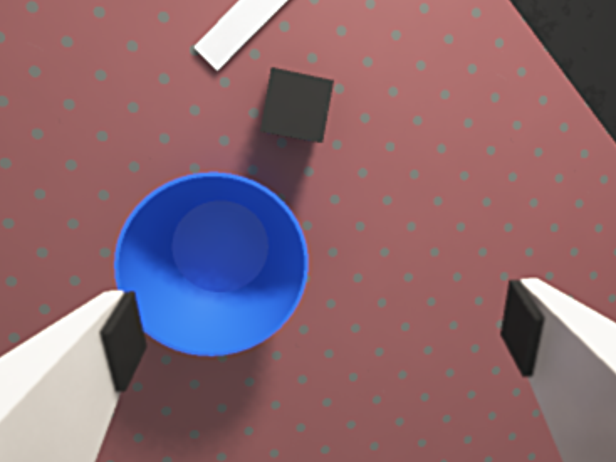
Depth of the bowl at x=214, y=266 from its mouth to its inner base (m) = 0.050
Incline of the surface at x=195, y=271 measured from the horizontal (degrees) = 1
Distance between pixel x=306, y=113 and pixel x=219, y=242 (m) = 0.112
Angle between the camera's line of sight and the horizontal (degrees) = 77
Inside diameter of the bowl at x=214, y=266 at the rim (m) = 0.109
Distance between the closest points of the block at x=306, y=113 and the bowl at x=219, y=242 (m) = 0.032
